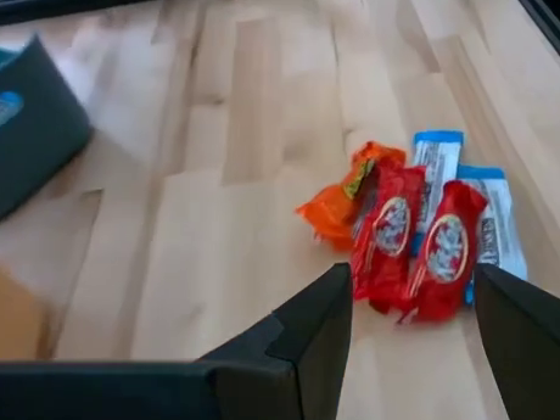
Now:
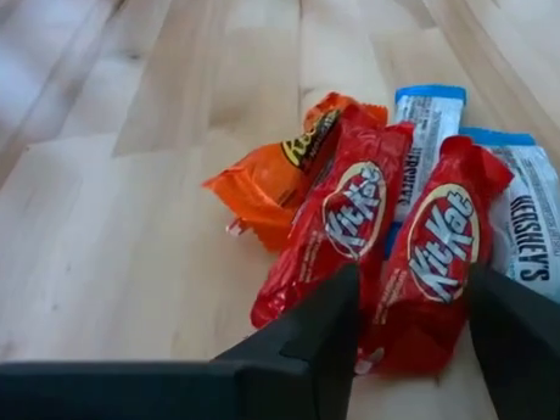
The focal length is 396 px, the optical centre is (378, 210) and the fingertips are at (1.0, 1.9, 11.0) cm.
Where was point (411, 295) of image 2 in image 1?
[429, 280]
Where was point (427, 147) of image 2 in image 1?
[436, 180]
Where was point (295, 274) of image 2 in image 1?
[362, 266]
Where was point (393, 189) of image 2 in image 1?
[415, 212]
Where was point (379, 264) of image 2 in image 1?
[407, 259]
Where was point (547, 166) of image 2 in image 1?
[507, 195]
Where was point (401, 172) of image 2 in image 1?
[419, 200]
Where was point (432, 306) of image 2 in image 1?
[441, 285]
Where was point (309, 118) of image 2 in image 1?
[355, 161]
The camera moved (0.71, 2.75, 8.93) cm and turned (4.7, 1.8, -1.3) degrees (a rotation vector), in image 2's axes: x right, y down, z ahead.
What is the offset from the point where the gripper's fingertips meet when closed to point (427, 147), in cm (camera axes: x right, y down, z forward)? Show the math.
In image 1: (436, 180)
Lens distortion: small
With the camera's turn undone = (436, 180) rotated by (-4.7, -1.8, 1.3) degrees = (423, 214)
Parallax in y = 214 − 147 = 67 px
Pixels from centre = 214 − 210 = 4 px
Depth = (focal length × move down − pixels from centre × move ahead) / parallax = (396 × 2.75 − 4 × 8.93) / 67 = (1089 − 35.72) / 67 = 1053.28 / 67 = 15.7 cm
Right of the camera = (x − centre x) × depth / focal length = (427 − 378) × 15.7 / 396 = 1.9 cm
Down from the camera = (y − centre y) × depth / focal length = (147 − 210) × 15.7 / 396 = -2.5 cm
Offset = (right, down, depth) − fingertips = (1.9, -2.5, 15.7) − (1.0, 1.9, 11.0) = (0.9, -4.4, 4.7) cm
Would the fingertips close on that exact spot? no
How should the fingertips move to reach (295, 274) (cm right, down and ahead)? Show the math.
In image 1: (362, 266)
Lens distortion: small
With the camera's turn undone = (362, 266) rotated by (-4.7, -1.8, 1.3) degrees = (348, 299)
Parallax in x = 348 − 295 = 53 px
Pixels from centre = 348 − 378 = -30 px
Depth = (focal length × move right − pixels from centre × move ahead) / parallax = (396 × 0.71 − (-30) × 8.93) / 53 = (281.16 − (-267.9)) / 53 = 549.06 / 53 = 10.4 cm
Right of the camera = (x − centre x) × depth / focal length = (295 − 378) × 10.4 / 396 = -2.2 cm
Down from the camera = (y − centre y) × depth / focal length = (274 − 210) × 10.4 / 396 = 1.7 cm
Offset = (right, down, depth) − fingertips = (-2.2, 1.7, 10.4) − (1.0, 1.9, 11.0) = (-3.2, -0.2, -0.6) cm
Would the fingertips close on that exact spot? maybe
